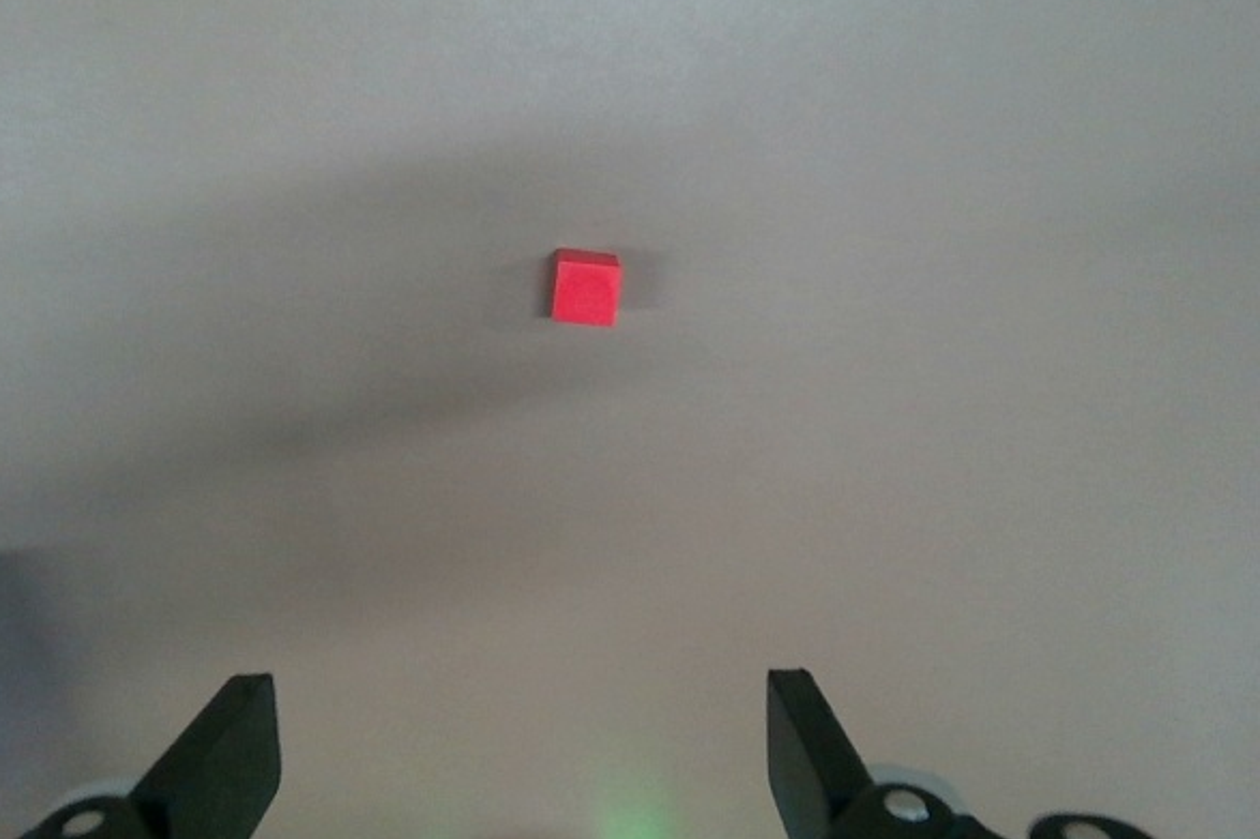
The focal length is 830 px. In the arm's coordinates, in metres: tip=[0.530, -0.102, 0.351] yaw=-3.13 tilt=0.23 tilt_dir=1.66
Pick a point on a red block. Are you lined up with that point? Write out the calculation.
Red block: pixel (584, 275)
Spot straight below the gripper: (542, 278)
Error right in the picture ≈ 0.025 m
Error up in the picture ≈ 0.007 m
Picture right, in the arm's axes = (cos(yaw), sin(yaw)) = (cos(-3.13), sin(-3.13)) = (-1.000, -0.012)
Picture up, in the arm's axes = (-sin(yaw), cos(yaw)) = (0.012, -1.000)
Move = error right × picture right + error up × picture up = 0.025 × (-1.000, -0.012) + 0.007 × (0.012, -1.000) = (-0.025, -0.007) m
New position = tip + move = (0.530, -0.102) + (-0.025, -0.007) = (0.505, -0.109) m
Length of the move = √((-0.025)² + (-0.007)²) = 0.026 m
Lined up (within 0.02 m)? 0.026 ≥ 0.02, so no
